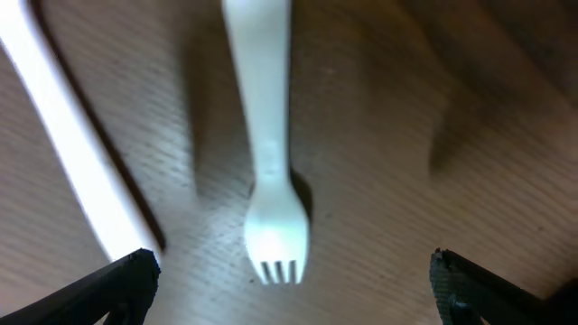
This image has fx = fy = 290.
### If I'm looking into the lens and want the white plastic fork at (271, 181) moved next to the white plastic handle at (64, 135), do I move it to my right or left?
right

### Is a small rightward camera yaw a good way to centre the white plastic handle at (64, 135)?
no

